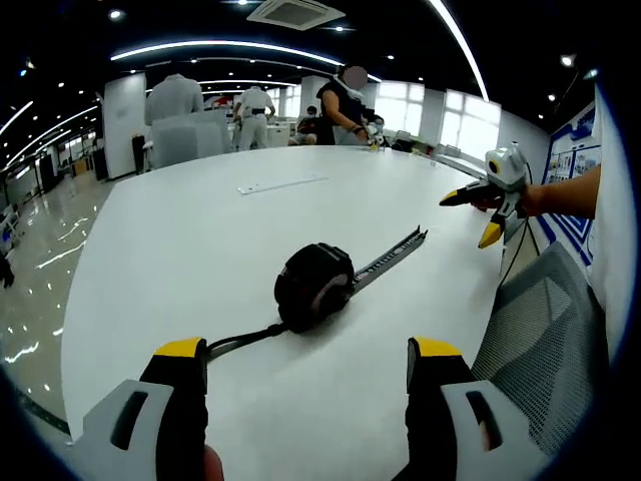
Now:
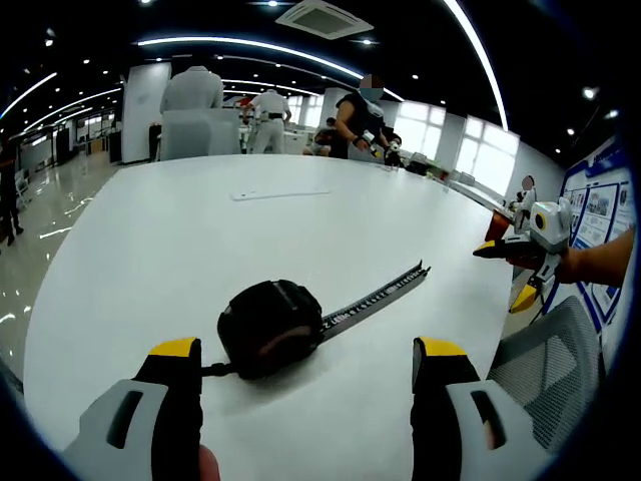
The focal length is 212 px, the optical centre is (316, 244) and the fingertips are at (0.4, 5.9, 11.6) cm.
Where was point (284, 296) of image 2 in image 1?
[327, 252]
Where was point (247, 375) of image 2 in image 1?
[298, 329]
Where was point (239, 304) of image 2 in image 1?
[293, 264]
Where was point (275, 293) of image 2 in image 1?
[320, 250]
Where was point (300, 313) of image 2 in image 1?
[341, 263]
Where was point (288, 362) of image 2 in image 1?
[329, 312]
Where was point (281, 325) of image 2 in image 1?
[328, 275]
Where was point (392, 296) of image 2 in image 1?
[399, 255]
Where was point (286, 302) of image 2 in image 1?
[330, 255]
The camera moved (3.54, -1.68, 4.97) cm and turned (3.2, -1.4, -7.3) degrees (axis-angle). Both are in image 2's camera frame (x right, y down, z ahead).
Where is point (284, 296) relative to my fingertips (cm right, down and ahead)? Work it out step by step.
Match in image 1: (327, 252)
Lens distortion: small
Corrected for the turn = (327, 252) rotated by (-3.2, 1.4, 7.3) degrees = (330, 266)
Disparity in x = 330 − 284 = 46 px
Pixels from centre = 330 − 316 = 14 px
Depth = (focal length × move right − pixels from centre × move ahead) ÷ disparity = (212 × 3.54 − 14 × 4.97) ÷ 46 = (750.48 − 69.58) ÷ 46 = 680.9 ÷ 46 = 14.8 cm
Right of the camera = (x − centre x) × depth ÷ focal length = (284 − 316) × 14.8 ÷ 212 = -2.2 cm
Down from the camera = (y − centre y) × depth ÷ focal length = (296 − 244) × 14.8 ÷ 212 = 3.6 cm
Offset = (right, down, depth) − fingertips = (-2.2, 3.6, 14.8) − (0.4, 5.9, 11.6) = (-2.6, -2.3, 3.2) cm
Would closing now pinch that exact spot? no
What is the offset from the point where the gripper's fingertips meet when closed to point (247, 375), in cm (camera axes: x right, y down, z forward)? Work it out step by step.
Match in image 1: (298, 329)
Lens distortion: too large to triangulate
Depth ≈ 14.9 cm
Right of the camera ≈ -5.8 cm
Down from the camera ≈ 11.2 cm
Offset = (right, down, depth) − fingertips = (-5.8, 11.2, 14.9) − (0.4, 5.9, 11.6) = (-6.2, 5.3, 3.3) cm
Would closing now pinch that exact spot? no
